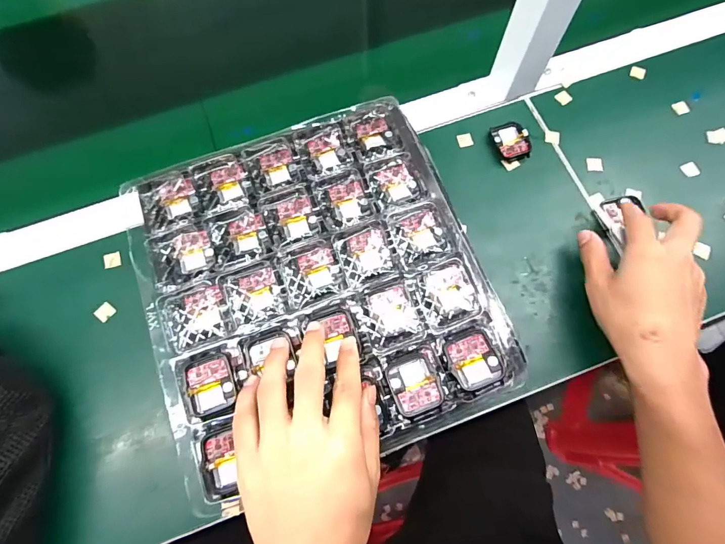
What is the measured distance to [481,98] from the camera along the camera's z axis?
0.466 meters

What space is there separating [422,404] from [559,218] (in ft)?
0.844

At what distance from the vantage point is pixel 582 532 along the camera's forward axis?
960 millimetres

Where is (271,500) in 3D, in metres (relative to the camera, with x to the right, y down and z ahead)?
(-0.055, 0.139, 0.246)

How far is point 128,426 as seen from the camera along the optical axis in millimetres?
372

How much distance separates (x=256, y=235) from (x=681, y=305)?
0.357 metres

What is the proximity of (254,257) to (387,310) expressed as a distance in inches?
4.84

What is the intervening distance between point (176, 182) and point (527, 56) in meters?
0.369

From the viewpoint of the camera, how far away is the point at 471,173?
446 millimetres

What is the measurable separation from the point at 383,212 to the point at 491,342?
14.2 centimetres

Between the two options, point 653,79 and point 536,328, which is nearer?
point 536,328

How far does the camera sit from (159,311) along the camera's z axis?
32.3 cm

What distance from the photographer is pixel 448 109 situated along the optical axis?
47.3 cm

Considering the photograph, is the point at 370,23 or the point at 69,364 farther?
the point at 370,23

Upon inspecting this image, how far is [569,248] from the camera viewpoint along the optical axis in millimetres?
411

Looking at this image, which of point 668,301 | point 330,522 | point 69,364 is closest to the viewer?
point 330,522

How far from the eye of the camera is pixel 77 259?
411 millimetres

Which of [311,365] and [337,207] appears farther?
[337,207]

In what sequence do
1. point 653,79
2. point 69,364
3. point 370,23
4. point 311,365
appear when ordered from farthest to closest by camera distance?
1. point 370,23
2. point 653,79
3. point 69,364
4. point 311,365

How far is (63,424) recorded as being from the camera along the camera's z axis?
0.356m

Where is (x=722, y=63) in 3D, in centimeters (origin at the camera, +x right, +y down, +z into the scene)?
(43.5, -25.2, 48.7)

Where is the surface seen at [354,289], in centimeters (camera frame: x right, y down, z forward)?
(-0.7, 1.5, 33.6)

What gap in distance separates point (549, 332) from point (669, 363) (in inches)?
3.75
